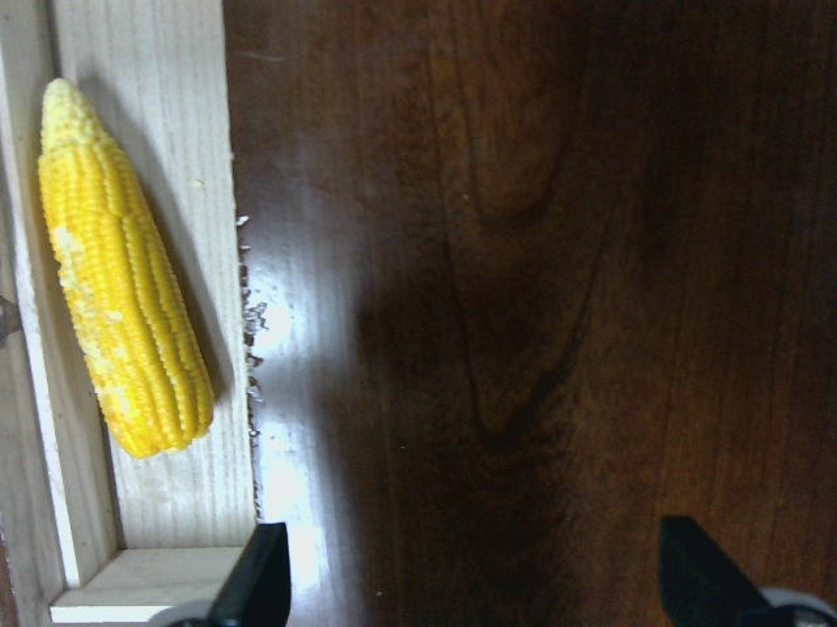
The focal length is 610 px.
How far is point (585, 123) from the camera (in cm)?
22.2
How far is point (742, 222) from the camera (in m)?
0.231
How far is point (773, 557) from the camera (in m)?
0.255
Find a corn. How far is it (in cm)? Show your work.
Position in the image: (144, 359)
Endpoints: (51, 83), (173, 449)
Size in the image = sqrt((173 - 51)^2 + (449 - 83)^2) = 386 px
Real size ≈ 15.3 cm
Depth = focal length * real size / size in the image = 610 * 15.3 / 386 = 24.2 cm
